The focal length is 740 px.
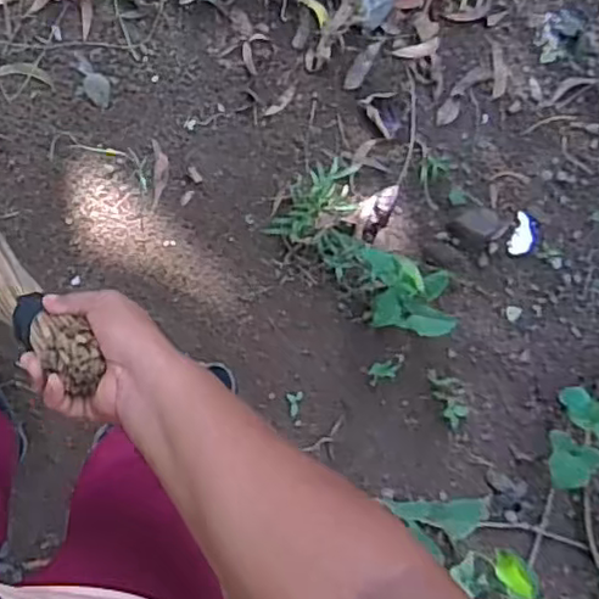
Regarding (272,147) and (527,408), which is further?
(527,408)

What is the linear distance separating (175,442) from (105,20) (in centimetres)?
87.9

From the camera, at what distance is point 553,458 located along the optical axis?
1.410 m

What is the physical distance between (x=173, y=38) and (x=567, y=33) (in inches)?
28.28

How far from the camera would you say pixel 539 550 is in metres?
1.495

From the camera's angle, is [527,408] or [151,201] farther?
[527,408]

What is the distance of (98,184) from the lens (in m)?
1.129

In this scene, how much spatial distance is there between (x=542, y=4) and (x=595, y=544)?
3.169 ft

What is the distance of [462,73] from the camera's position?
133.8 cm

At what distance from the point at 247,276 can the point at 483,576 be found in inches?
22.42

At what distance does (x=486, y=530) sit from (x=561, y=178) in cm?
62.6

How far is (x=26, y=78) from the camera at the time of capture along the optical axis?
42.67 inches

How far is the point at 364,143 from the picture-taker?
1279mm

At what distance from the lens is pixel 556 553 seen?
4.976ft

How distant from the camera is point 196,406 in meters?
0.458

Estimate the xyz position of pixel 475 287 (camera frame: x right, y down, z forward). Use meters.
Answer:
(0.290, -0.034, 1.398)

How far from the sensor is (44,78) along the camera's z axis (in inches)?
42.99

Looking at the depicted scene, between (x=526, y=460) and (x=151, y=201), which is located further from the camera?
(x=526, y=460)

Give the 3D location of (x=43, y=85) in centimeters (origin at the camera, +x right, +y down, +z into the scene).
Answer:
(-40.8, -34.1, 109.2)

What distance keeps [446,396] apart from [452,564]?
256 mm

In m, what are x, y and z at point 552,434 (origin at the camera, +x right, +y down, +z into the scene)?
(0.400, 0.205, 1.423)
